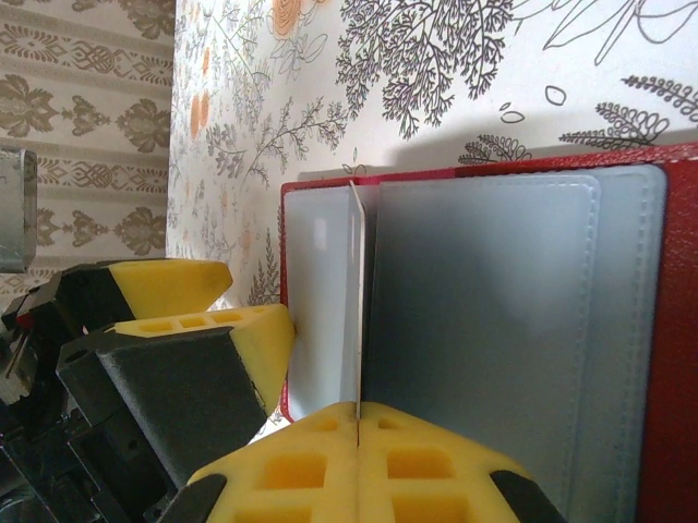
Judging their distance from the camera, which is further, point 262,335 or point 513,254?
point 262,335

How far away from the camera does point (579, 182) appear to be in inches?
2.89

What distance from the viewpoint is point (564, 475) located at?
77 millimetres

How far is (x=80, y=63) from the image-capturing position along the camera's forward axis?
50.6cm

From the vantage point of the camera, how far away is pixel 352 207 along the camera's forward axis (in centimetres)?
12.7

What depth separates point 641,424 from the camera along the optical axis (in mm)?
66

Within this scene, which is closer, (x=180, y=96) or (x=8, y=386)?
(x=8, y=386)

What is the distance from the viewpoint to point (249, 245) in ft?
0.812

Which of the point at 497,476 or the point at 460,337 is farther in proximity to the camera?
the point at 460,337

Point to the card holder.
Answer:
[677,327]

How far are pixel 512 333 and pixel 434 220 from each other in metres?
0.032

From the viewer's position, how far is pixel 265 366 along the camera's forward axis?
0.145 meters

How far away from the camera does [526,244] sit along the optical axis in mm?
82

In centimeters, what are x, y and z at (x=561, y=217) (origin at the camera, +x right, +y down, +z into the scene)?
(3.8, -0.8, 7.6)

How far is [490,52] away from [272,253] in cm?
14.6

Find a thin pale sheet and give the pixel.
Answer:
(356,283)

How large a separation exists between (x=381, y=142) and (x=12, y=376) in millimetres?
135

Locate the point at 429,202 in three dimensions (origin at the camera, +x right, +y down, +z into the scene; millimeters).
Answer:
(19, -14, 104)

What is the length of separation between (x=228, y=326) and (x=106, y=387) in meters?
0.038
